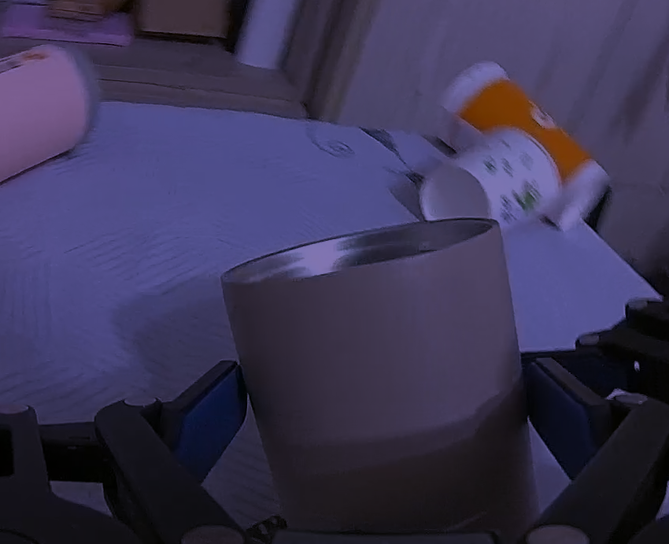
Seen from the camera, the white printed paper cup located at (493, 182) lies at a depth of 33.7 cm.
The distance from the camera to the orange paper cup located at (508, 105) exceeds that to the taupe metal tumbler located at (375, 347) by 31.2 cm.
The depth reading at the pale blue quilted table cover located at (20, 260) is 23.3 cm.
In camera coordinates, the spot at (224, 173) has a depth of 34.2 cm.
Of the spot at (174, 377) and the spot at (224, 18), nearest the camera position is the spot at (174, 377).
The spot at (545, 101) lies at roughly 76.8 cm from the camera.
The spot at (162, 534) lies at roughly 6.1 cm from the camera.
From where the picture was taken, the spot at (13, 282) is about 22.2 cm away.
